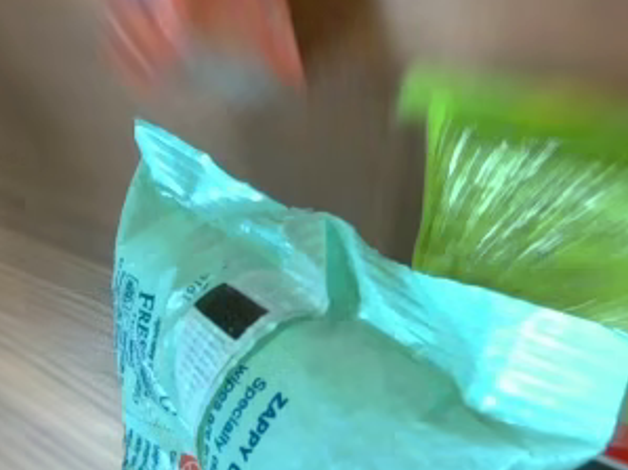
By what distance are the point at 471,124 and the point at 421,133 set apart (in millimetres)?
18

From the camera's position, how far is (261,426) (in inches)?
2.80

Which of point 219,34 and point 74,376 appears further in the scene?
point 74,376

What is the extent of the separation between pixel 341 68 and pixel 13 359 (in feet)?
0.535

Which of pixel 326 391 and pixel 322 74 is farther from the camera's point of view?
pixel 322 74

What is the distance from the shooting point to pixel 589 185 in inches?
4.95

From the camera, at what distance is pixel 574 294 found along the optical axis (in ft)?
0.418

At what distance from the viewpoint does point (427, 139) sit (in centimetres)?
16.5

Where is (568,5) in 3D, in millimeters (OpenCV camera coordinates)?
(55, -50, 152)

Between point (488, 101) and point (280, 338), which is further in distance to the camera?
point (488, 101)

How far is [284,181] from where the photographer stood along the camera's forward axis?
187mm

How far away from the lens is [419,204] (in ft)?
0.559

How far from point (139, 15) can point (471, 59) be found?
0.249 feet

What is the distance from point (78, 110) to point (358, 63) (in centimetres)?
9.9

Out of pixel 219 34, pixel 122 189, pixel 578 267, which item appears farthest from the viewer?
pixel 122 189

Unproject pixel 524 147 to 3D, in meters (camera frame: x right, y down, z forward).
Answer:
(0.043, -0.018, 0.142)

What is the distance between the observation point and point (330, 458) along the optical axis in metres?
0.068

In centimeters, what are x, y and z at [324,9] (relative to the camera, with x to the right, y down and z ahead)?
(0.3, -5.8, 17.8)

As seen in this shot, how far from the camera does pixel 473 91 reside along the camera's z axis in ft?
0.528

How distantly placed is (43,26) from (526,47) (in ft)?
0.512

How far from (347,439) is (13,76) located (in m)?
0.210

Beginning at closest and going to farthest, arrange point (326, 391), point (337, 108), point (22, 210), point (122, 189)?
point (326, 391) < point (337, 108) < point (122, 189) < point (22, 210)

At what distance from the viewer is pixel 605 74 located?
149mm
